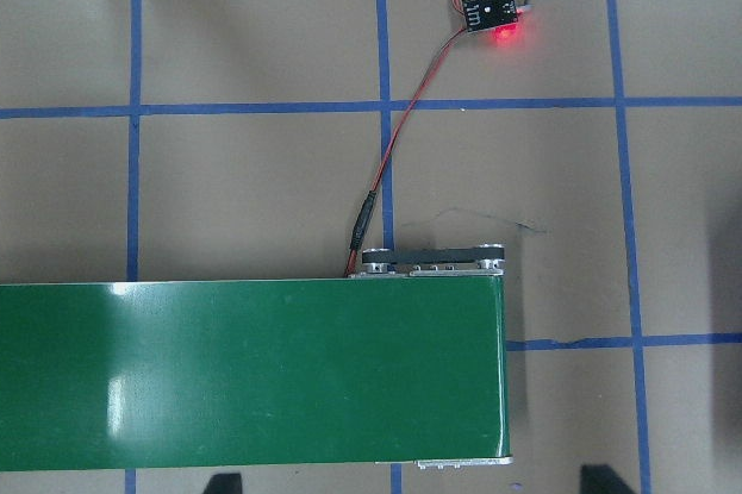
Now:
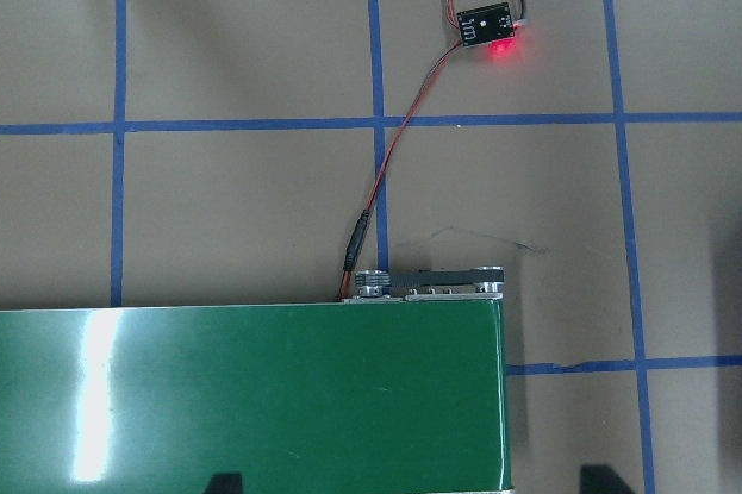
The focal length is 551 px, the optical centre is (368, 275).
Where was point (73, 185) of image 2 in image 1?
[90, 165]
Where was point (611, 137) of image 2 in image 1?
[612, 121]
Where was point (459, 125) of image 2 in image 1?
[463, 109]
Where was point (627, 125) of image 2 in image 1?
[627, 109]
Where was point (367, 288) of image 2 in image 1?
[373, 265]
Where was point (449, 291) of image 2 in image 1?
[452, 267]
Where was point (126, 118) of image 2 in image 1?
[142, 102]
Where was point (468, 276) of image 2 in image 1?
[470, 254]
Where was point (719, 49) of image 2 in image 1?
[719, 35]
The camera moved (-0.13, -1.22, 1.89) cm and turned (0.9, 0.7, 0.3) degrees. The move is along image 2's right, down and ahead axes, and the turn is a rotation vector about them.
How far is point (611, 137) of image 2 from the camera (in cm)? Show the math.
In image 1: (612, 121)
Lens distortion: small
With the camera's turn undone = (612, 121) rotated by (-0.9, -0.7, -0.3) degrees = (602, 130)
Parallax in x = 602 - 611 = -9 px, too small to triangulate
Estimated depth ≈ 53.3 cm
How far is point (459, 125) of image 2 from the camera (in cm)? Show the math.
In image 1: (463, 109)
Lens distortion: small
With the camera's turn undone = (463, 109) rotated by (-0.9, -0.7, -0.3) degrees = (455, 118)
Parallax in y = 118 - 125 = -7 px, too small to triangulate
Estimated depth ≈ 52.6 cm
